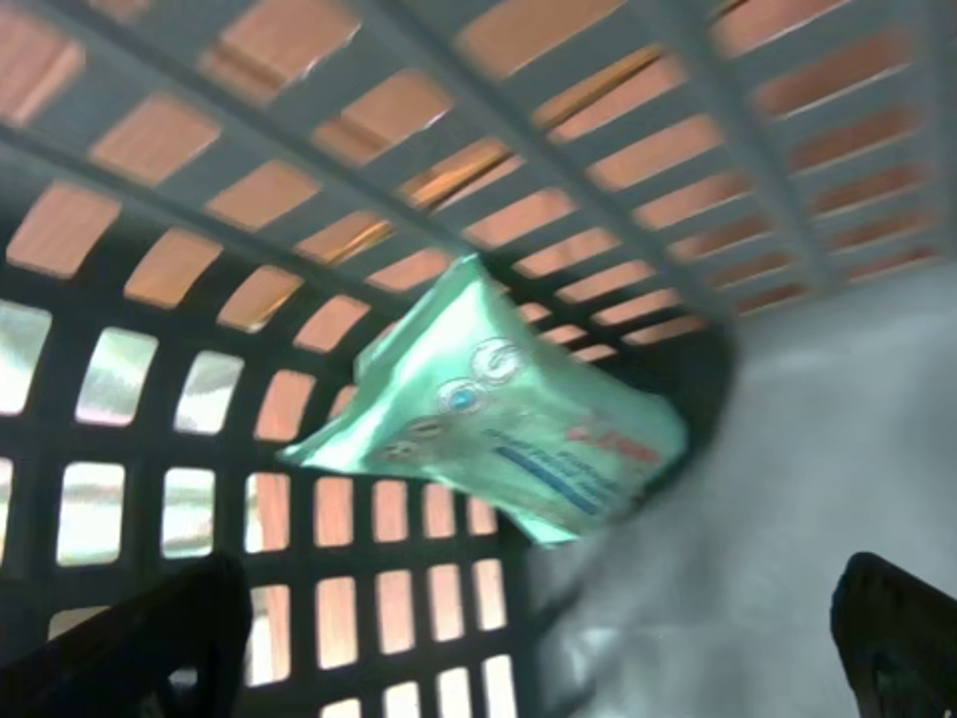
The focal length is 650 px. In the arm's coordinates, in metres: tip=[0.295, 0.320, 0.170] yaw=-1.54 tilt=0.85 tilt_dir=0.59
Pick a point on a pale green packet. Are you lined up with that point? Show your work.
Pale green packet: pixel (481, 415)
Where the gripper would land if lowered straight down: (765, 548)
Error right in the picture ≈ -0.057 m
Error up in the picture ≈ 0.038 m
Picture right, in the arm's axes = (cos(yaw), sin(yaw)) = (cos(-1.54), sin(-1.54)) = (0.031, -1.000)
Picture up, in the arm's axes = (-sin(yaw), cos(yaw)) = (1.000, 0.031)
Move = error right × picture right + error up × picture up = -0.057 × (0.031, -1.000) + 0.038 × (1.000, 0.031) = (0.036, 0.058) m
New position = tip + move = (0.295, 0.320) + (0.036, 0.058) = (0.331, 0.378) m
Distance to move = √(0.036² + 0.058²) = 0.068 m
Lined up (within 0.02 m)? 0.068 ≥ 0.02, so no
